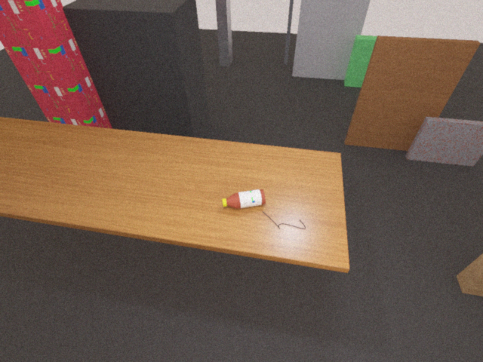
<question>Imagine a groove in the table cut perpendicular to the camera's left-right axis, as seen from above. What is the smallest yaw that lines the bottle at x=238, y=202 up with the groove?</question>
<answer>roughly 80 degrees</answer>
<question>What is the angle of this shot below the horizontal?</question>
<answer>roughly 46 degrees</answer>
